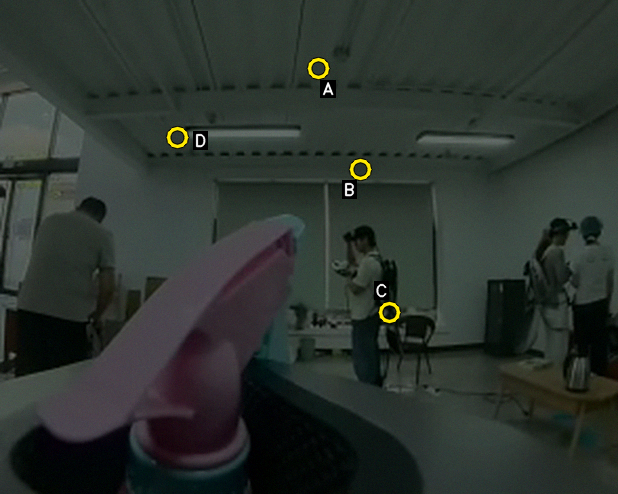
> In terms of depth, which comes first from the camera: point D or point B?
Closer: point D
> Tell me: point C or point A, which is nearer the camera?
Point A is nearer.
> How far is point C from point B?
Looks like 8.7 ft.
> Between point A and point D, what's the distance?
About 7.7 ft, straight-line.
